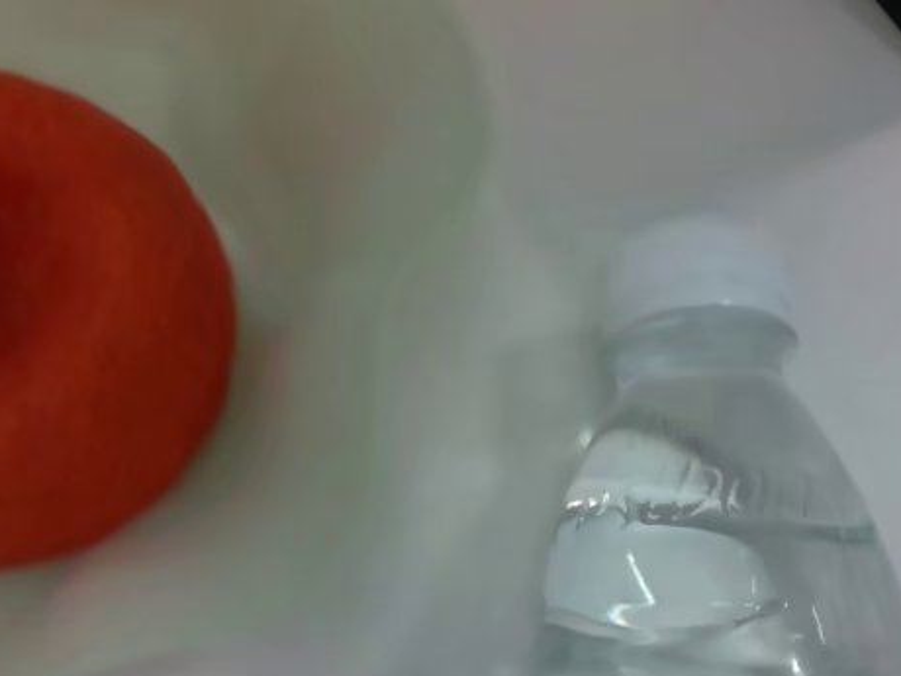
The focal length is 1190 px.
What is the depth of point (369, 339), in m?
0.231
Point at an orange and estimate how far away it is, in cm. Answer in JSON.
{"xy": [8, 316], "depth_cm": 18.7}
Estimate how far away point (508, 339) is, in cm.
23.3
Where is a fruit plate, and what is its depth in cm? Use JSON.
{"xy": [300, 392], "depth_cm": 22.9}
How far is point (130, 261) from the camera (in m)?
0.194
